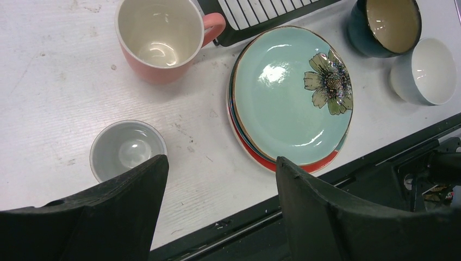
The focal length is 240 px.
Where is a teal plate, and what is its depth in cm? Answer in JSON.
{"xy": [292, 91], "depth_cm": 35.4}
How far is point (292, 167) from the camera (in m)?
0.116
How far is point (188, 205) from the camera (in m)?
0.320
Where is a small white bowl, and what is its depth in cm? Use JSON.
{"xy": [423, 72], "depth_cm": 44.1}
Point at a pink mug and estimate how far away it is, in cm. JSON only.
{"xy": [160, 25], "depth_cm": 27.2}
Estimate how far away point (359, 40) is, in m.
0.386
